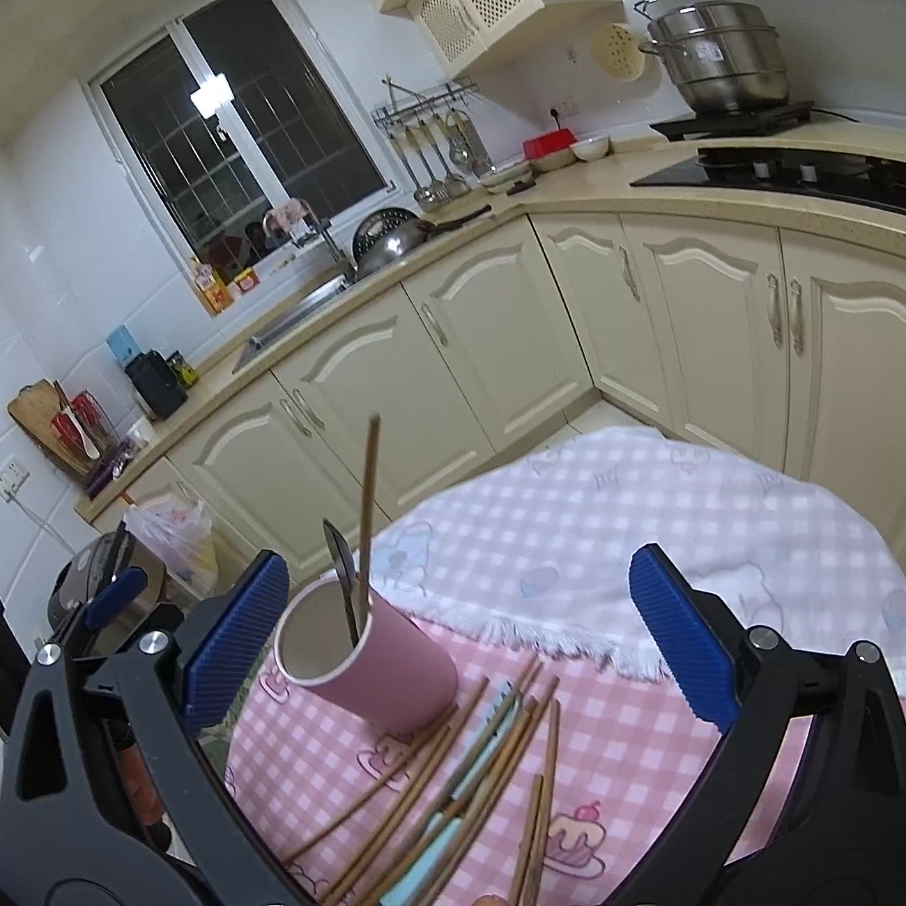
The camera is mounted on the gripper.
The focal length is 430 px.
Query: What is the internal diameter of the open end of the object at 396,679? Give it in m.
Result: 0.075
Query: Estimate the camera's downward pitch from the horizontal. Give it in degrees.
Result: 34
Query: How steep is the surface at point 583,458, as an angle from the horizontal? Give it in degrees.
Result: 0
